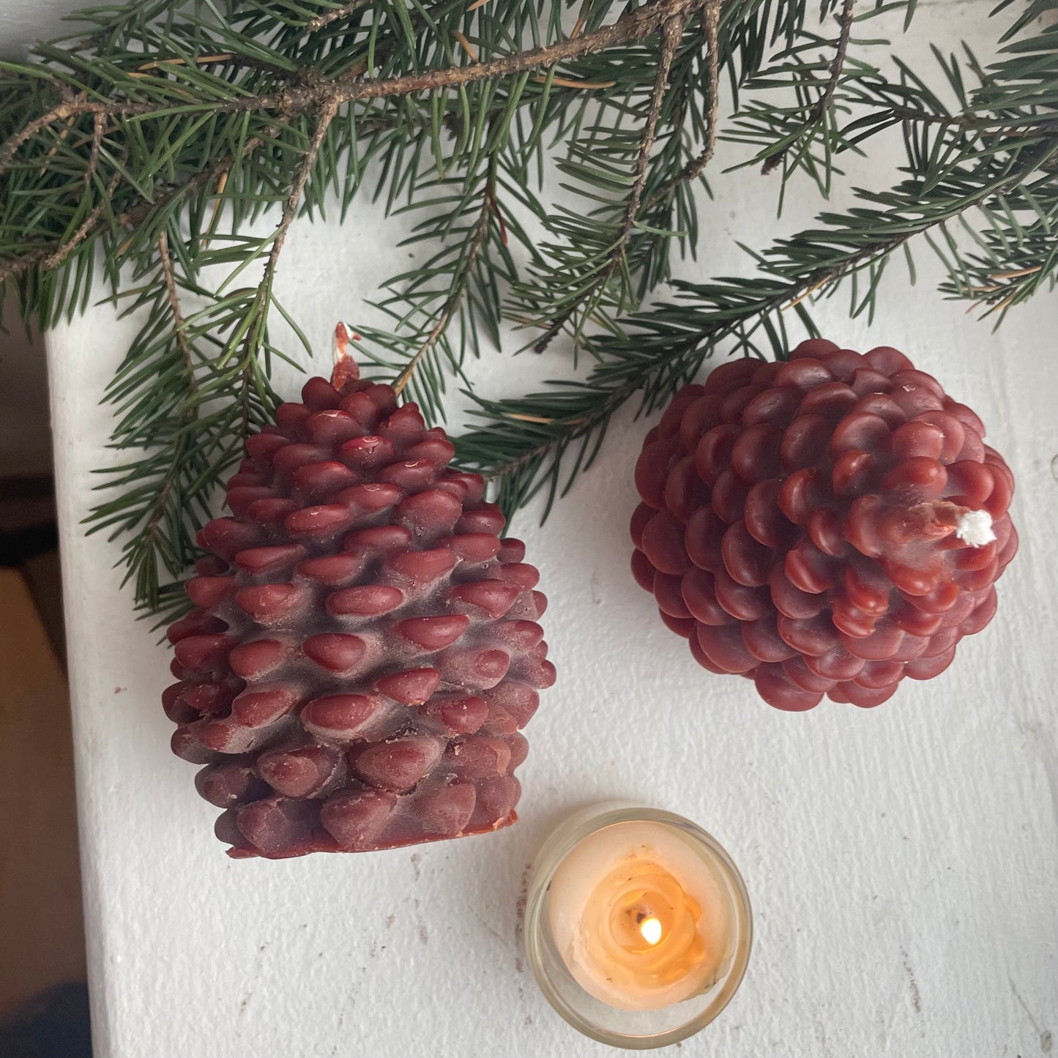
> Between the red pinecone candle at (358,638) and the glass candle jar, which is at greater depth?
the glass candle jar
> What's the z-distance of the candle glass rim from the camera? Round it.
approximately 32 centimeters
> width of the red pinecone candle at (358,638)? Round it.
approximately 8 centimeters
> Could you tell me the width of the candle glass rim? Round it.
approximately 6 centimeters
